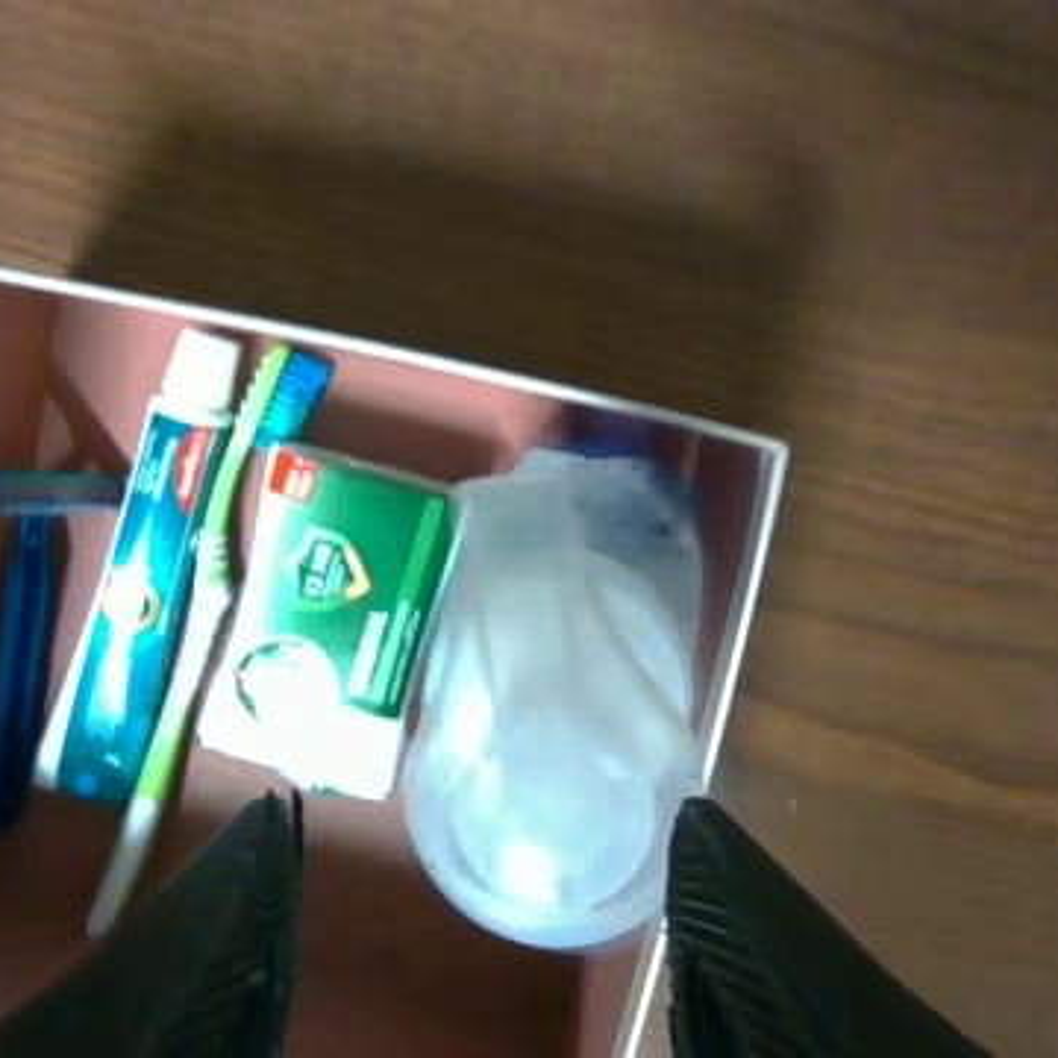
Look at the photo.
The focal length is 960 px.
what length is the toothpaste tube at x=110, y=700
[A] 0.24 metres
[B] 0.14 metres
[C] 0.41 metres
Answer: [B]
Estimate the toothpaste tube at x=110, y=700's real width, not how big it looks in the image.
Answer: 0.02 metres
